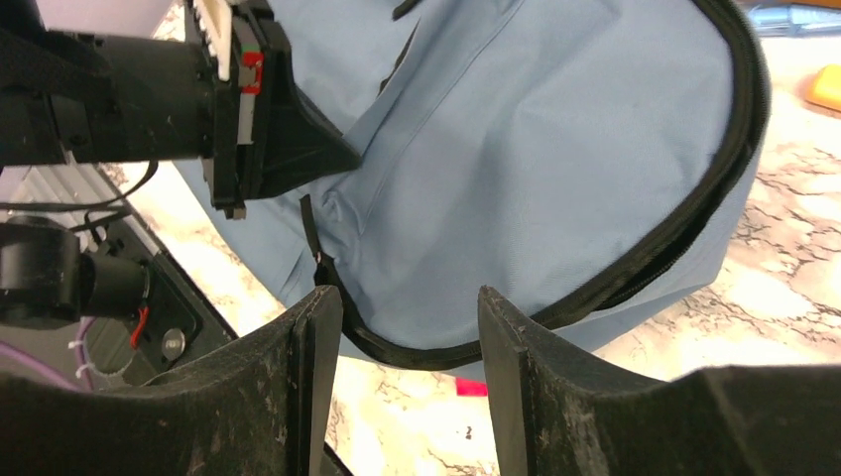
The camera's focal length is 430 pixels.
How far would the fingers have to move in a straight line to touch the bag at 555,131? Answer in a sentence.
The bag is 5.7 inches away.

Tell me the sideways distance I'd have to cover to line up with the blue pen. Tell me briefly.
9.5 inches to the right, more or less.

Based on this wrist cam shot, is the black zipper at 653,257 left of where the TCP is now? (Y/N)
N

